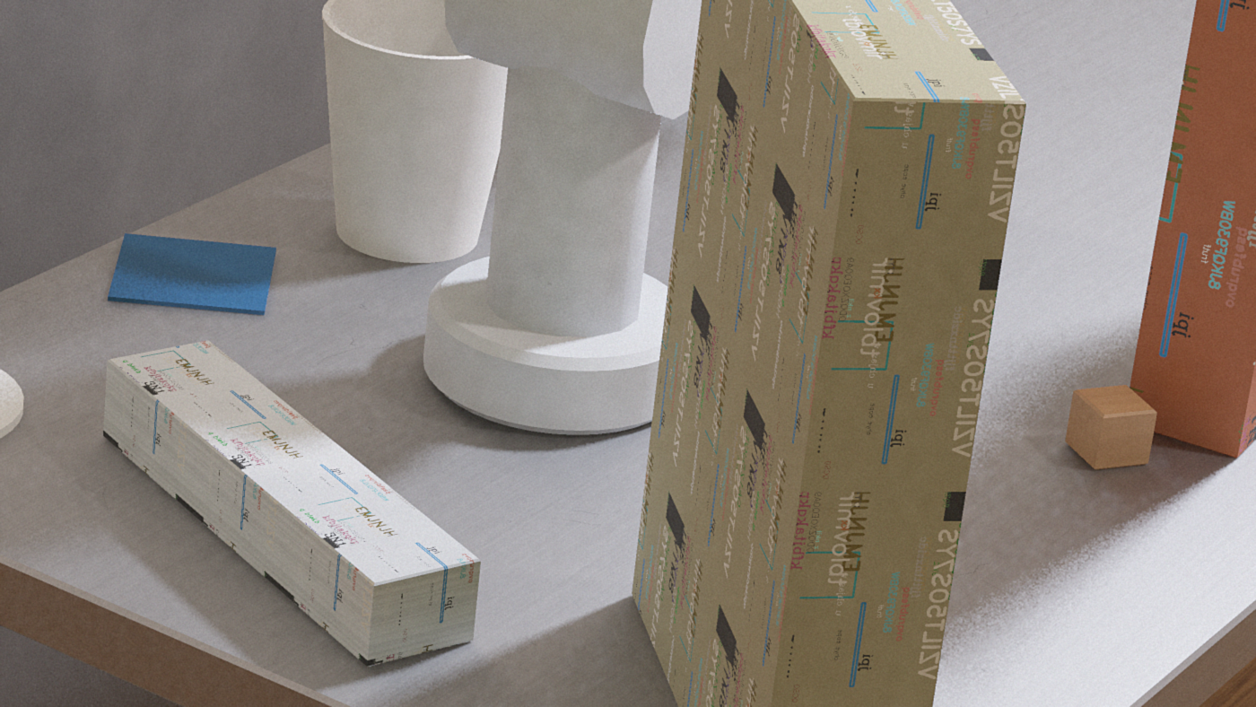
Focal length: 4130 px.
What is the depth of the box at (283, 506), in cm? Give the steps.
Actual size ≈ 5.7 cm
Endpoints: (242, 557), (336, 444)
Size in pixels = sqrt((336 - 242)^2 + (557 - 444)^2) = 147 px
Depth = focal length * actual size / size in pixels = 4130 * 5.7 / 147 = 160.1 cm
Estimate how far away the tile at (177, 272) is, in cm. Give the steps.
Actual size ≈ 6.7 cm
Endpoints: (116, 267), (270, 281)
Size in pixels = sqrt((270 - 116)^2 + (281 - 267)^2) = 155 px
Depth = focal length * actual size / size in pixels = 4130 * 6.7 / 155 = 178.5 cm
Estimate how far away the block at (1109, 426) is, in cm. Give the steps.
Actual size ≈ 3.5 cm
Endpoints: (1069, 420), (1152, 434)
Size in pixels = sqrt((1152 - 1069)^2 + (434 - 420)^2) = 84 px
Depth = focal length * actual size / size in pixels = 4130 * 3.5 / 84 = 172.1 cm
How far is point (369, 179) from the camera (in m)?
1.803
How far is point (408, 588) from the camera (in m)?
1.491
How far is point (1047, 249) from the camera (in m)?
1.907
